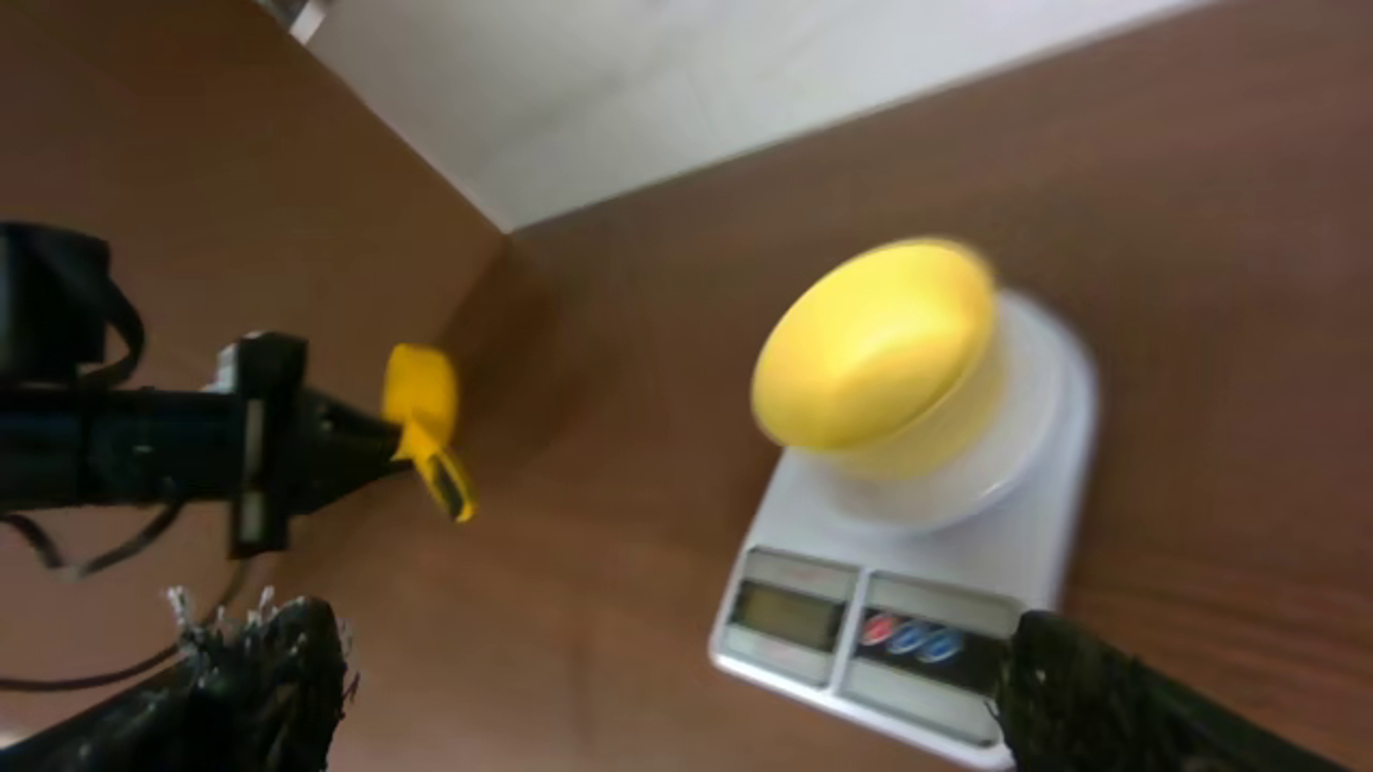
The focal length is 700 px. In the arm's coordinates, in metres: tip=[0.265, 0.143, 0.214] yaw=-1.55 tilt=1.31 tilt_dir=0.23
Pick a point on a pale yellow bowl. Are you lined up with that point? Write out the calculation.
Pale yellow bowl: at (880, 376)
Going straight down, the gripper lands: below the picture
Gap right in the picture ≈ -0.015 m
Gap up in the picture ≈ 0.217 m
Picture right, in the arm's axes = (cos(yaw), sin(yaw)) = (cos(-1.55), sin(-1.55)) = (0.021, -1.000)
Picture up, in the arm's axes = (-sin(yaw), cos(yaw)) = (1.000, 0.021)
Move = gap right × picture right + gap up × picture up = -0.015 × (0.021, -1.000) + 0.217 × (1.000, 0.021) = (0.217, 0.020) m
Goal = tip + move = (0.265, 0.143) + (0.217, 0.020) = (0.482, 0.163) m
Distance to move = √(0.217² + 0.020²) = 0.218 m
Lined up (within 0.02 m)? 0.218 ≥ 0.02, so no
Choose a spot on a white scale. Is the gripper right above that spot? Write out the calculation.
White scale: at (884, 582)
Going straight down, the gripper lands: below the picture
Gap right in the picture ≈ -0.045 m
Gap up in the picture ≈ 0.119 m
Picture right, in the arm's axes = (cos(yaw), sin(yaw)) = (cos(-1.55), sin(-1.55)) = (0.021, -1.000)
Picture up, in the arm's axes = (-sin(yaw), cos(yaw)) = (1.000, 0.021)
Move = gap right × picture right + gap up × picture up = -0.045 × (0.021, -1.000) + 0.119 × (1.000, 0.021) = (0.118, 0.047) m
Goal = tip + move = (0.265, 0.143) + (0.118, 0.047) = (0.383, 0.190) m
Distance to move = √(0.118² + 0.047²) = 0.127 m
Lined up (within 0.02 m)? 0.127 ≥ 0.02, so no
